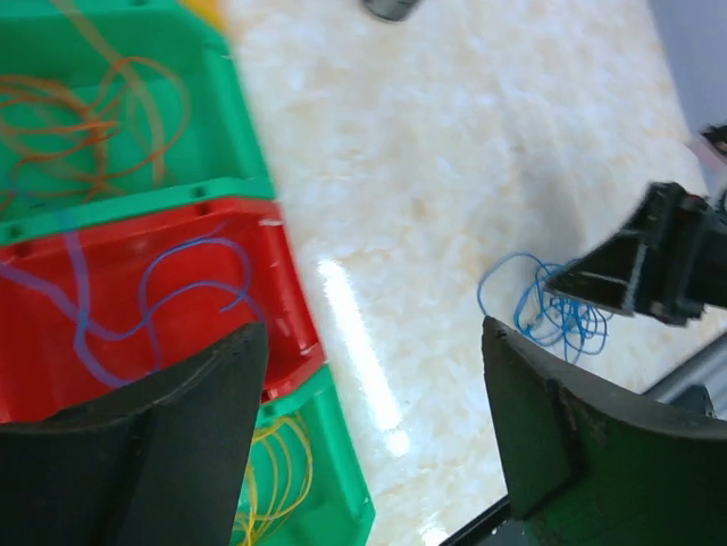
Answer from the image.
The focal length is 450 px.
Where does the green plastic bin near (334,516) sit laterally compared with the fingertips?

left 2.6 centimeters

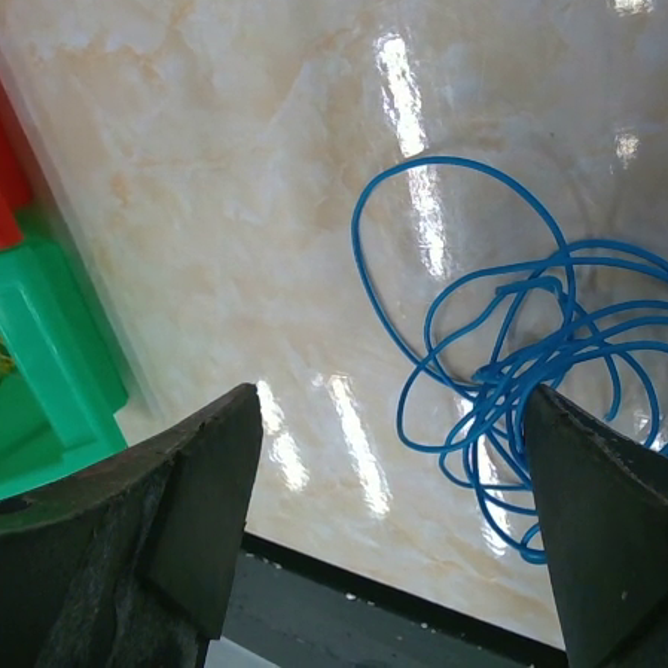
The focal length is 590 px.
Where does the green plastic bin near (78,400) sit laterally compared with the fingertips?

left 15.8 centimeters

